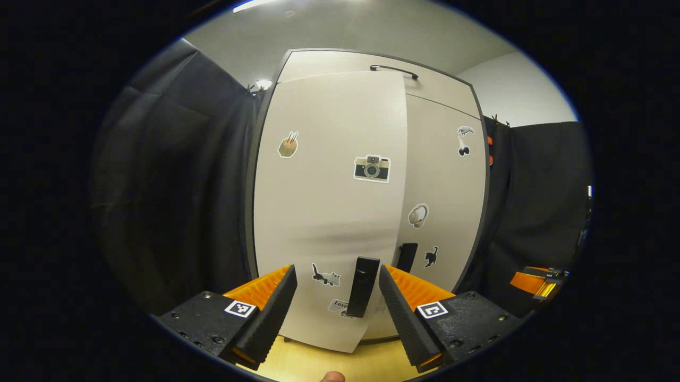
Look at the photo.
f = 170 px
Estimate the distance that separates point 272,158 and point 241,132.
1: 0.793 metres
2: 1.265 metres
1
Depth of point 256,74 from the viewer?
1: 2.122 metres
2: 0.717 metres
3: 1.478 metres
4: 1.030 metres
2
Depth reading at point 372,200?
1: 0.867 metres
2: 0.402 metres
3: 0.186 metres
3
quick check: point 421,288 or point 272,158 closer to cam?
1: point 272,158
2: point 421,288
2
am i right that point 204,253 is further from camera than point 241,132
1: No
2: Yes
1
Can you measure point 204,253 to point 393,296?
1: 0.462 metres
2: 0.856 metres
2
